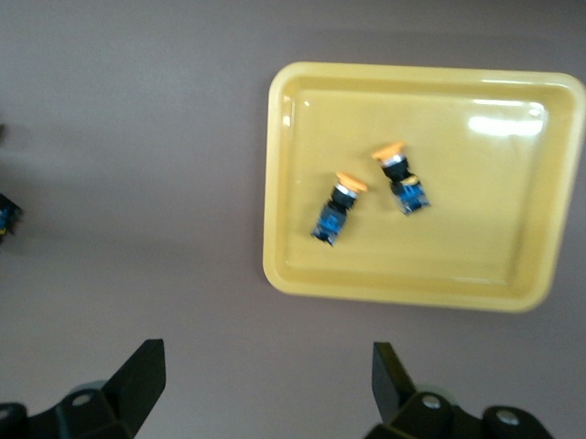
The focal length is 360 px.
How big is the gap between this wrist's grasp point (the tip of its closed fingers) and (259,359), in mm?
351

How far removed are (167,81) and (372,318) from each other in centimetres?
39.0

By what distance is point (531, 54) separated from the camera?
38.3 centimetres

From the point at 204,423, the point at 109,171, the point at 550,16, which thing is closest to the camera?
the point at 550,16

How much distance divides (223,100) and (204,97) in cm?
2.4

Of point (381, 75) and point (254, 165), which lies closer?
point (381, 75)

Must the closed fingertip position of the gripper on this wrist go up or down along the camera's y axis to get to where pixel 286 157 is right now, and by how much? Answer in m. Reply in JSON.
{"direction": "up", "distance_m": 0.135}

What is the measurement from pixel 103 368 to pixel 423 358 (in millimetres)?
453

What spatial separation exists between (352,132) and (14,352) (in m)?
0.578

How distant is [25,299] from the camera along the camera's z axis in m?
0.500

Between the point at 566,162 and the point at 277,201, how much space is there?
1.042 ft

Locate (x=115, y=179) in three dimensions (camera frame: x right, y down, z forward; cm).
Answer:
(-23.0, -5.3, 45.2)

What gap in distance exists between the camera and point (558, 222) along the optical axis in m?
0.392

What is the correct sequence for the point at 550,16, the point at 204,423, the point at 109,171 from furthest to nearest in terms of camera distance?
the point at 204,423 → the point at 109,171 → the point at 550,16

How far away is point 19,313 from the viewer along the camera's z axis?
0.506 metres

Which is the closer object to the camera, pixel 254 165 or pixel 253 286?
pixel 254 165

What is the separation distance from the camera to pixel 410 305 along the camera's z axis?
45.2 cm

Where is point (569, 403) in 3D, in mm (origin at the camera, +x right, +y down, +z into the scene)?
(356, 239, 458)

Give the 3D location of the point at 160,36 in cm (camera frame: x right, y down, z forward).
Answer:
(-15.8, -21.7, 41.3)

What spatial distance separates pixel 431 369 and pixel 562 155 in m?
0.302

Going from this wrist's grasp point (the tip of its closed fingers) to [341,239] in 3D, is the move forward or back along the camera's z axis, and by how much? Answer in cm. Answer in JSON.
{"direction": "forward", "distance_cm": 27.9}

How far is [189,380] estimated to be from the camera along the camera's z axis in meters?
0.504

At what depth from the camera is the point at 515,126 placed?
39.8 centimetres

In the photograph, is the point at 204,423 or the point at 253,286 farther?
the point at 204,423

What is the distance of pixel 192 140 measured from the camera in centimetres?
43.4

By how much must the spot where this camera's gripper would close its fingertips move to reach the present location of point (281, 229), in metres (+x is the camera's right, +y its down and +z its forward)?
(-0.006, -0.050, 0.271)

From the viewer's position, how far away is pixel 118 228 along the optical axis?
46.6cm
